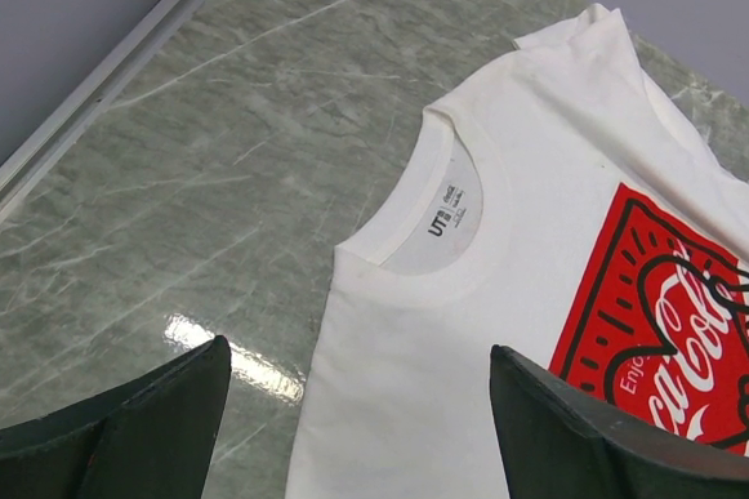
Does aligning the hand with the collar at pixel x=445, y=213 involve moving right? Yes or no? Yes
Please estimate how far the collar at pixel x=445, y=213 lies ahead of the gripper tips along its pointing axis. Approx. 0.214 m
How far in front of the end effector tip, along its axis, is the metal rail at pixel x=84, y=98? Approx. 0.245 m
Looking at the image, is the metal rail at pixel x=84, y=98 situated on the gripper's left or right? Left
